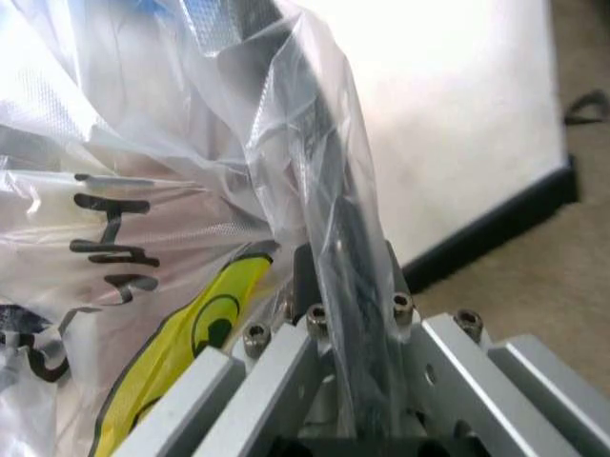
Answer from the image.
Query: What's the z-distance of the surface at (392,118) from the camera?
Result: 359 millimeters
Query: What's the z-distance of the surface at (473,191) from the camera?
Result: 406 millimeters
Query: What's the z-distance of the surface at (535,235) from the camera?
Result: 418 millimeters
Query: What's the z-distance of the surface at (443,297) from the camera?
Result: 447 millimeters
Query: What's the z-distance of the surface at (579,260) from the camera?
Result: 373 millimeters
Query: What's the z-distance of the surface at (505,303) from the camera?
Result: 395 millimeters
